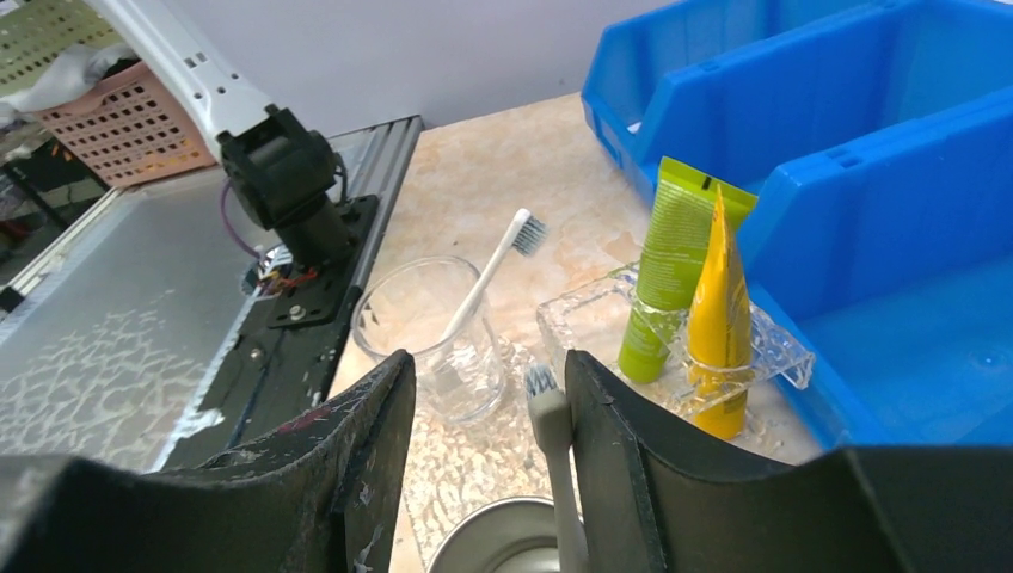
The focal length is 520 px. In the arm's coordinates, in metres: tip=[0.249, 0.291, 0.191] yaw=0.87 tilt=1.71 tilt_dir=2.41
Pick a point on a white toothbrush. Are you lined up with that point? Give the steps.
White toothbrush: at (546, 399)
Spot straight below the gripper: (550, 508)
Gap right in the image ≈ 0.015 m
Gap up in the image ≈ -0.016 m, after correcting for the viewing angle (in raw pixels, the point is above the landing spot)
Image right, in the arm's axes = (cos(yaw), sin(yaw)) = (cos(0.87), sin(0.87)) = (0.645, 0.764)
Image up, in the arm's axes = (-sin(yaw), cos(yaw)) = (-0.764, 0.645)
Move = gap right × image right + gap up × image up = 0.015 × (0.645, 0.764) + (-0.016) × (-0.764, 0.645) = (0.022, 0.001) m
Target = tip + move = (0.249, 0.291) + (0.022, 0.001) = (0.271, 0.292) m
Distance to move = √(0.022² + 0.001²) = 0.022 m
Lined up (within 0.02 m)? 0.022 ≥ 0.02, so no
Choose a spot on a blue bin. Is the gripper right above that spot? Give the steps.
Blue bin: at (859, 66)
Spot straight below the gripper: (550, 508)
Gap right in the image ≈ 0.263 m
Gap up in the image ≈ 0.308 m
Image right, in the arm's axes = (cos(yaw), sin(yaw)) = (cos(0.87), sin(0.87)) = (0.645, 0.764)
Image up, in the arm's axes = (-sin(yaw), cos(yaw)) = (-0.764, 0.645)
Move = gap right × image right + gap up × image up = 0.263 × (0.645, 0.764) + 0.308 × (-0.764, 0.645) = (-0.066, 0.400) m
Target = tip + move = (0.249, 0.291) + (-0.066, 0.400) = (0.183, 0.691) m
Distance to move = √((-0.066)² + 0.400²) = 0.405 m
Lined up (within 0.02 m)? 0.405 ≥ 0.02, so no
